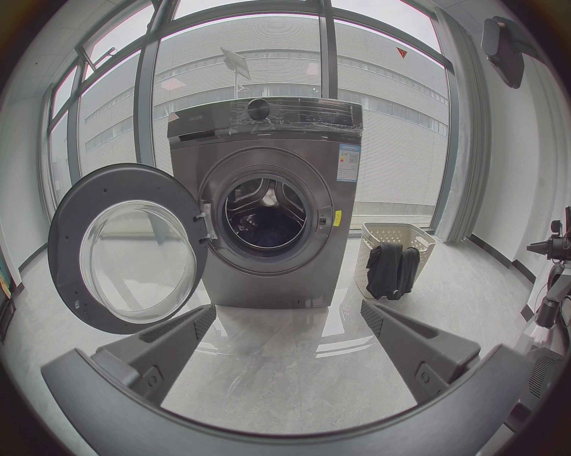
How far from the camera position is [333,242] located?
1.733ft

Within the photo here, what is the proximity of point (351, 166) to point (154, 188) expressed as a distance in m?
0.533

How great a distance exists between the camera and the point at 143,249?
0.290 meters

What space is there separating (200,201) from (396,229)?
1006mm

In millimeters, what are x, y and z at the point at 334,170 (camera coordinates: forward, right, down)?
(423, 143, -169)

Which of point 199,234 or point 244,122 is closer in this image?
point 244,122

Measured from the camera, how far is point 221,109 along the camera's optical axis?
34.2cm

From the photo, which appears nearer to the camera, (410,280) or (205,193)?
(205,193)

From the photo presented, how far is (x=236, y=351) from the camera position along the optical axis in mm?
497

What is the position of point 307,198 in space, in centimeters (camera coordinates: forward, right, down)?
(46.8, 6.6, -9.2)

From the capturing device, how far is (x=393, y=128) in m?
1.029

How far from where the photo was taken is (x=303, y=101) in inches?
13.50

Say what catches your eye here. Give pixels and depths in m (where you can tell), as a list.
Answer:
- grey washing machine (267, 208)
- beige laundry basket (395, 238): 0.821 m

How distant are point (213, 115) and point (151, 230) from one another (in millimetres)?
347

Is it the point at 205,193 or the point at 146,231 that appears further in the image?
the point at 205,193

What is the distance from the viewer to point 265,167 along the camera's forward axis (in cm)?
42.8

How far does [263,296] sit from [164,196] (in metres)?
0.539

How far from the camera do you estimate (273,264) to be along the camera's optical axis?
57.2cm
